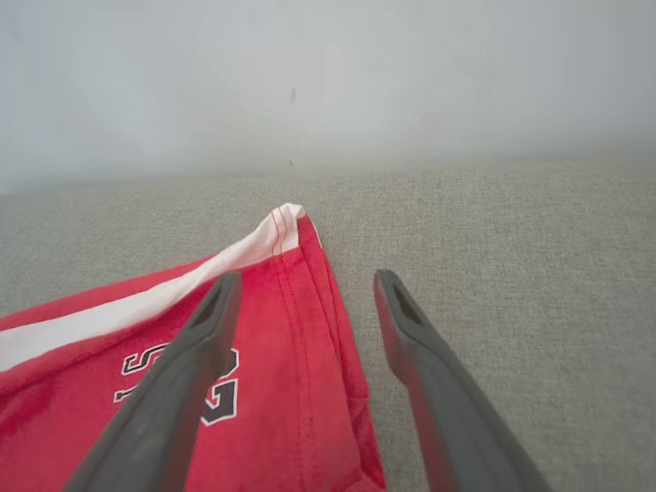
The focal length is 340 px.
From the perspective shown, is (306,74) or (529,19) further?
(306,74)

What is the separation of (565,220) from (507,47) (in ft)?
0.624

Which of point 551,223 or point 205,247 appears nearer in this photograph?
point 551,223

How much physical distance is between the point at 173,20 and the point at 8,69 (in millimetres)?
241

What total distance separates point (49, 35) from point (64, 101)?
8.0 centimetres

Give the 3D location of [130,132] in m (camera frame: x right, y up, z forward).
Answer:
(-0.253, 0.146, 0.432)

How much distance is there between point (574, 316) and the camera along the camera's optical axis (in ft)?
0.492

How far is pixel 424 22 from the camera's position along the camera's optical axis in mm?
295

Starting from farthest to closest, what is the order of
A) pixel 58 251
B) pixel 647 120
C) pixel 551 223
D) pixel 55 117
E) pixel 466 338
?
1. pixel 55 117
2. pixel 647 120
3. pixel 58 251
4. pixel 551 223
5. pixel 466 338

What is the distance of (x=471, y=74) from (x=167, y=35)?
292mm

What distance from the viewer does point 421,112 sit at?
354 mm

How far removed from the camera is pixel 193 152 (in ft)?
1.449

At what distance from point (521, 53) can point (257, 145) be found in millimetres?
281

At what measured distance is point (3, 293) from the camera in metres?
0.256

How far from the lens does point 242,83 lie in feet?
1.187

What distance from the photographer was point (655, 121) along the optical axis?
0.316 m

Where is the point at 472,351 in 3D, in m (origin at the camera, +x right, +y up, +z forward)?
(0.065, -0.048, 0.149)

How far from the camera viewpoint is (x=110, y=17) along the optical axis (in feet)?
1.080

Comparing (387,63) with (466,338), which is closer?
(466,338)

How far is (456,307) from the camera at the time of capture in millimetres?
165

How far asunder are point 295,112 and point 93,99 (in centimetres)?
25.0

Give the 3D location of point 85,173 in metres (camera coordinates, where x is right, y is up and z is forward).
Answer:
(-0.367, 0.111, 0.504)

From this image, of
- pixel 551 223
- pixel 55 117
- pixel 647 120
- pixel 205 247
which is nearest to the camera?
pixel 551 223
